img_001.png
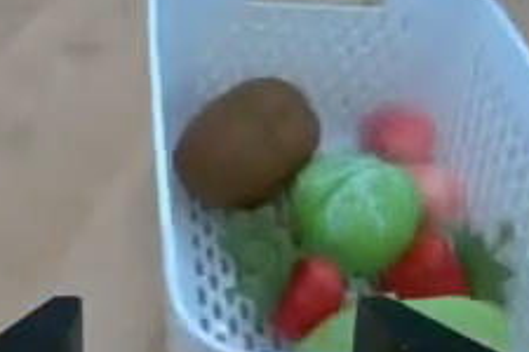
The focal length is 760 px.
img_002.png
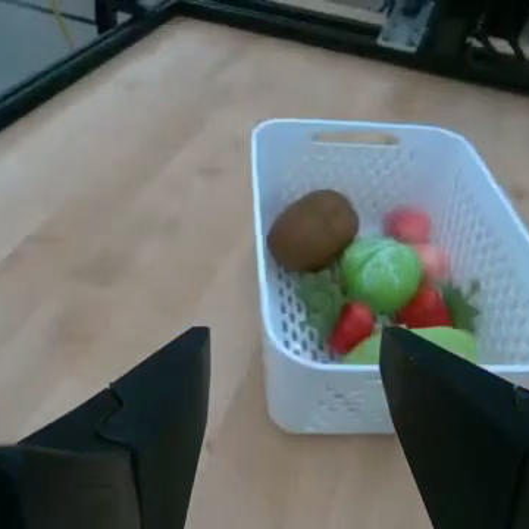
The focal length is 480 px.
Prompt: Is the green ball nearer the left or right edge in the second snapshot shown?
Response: right

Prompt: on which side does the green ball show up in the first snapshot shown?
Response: right

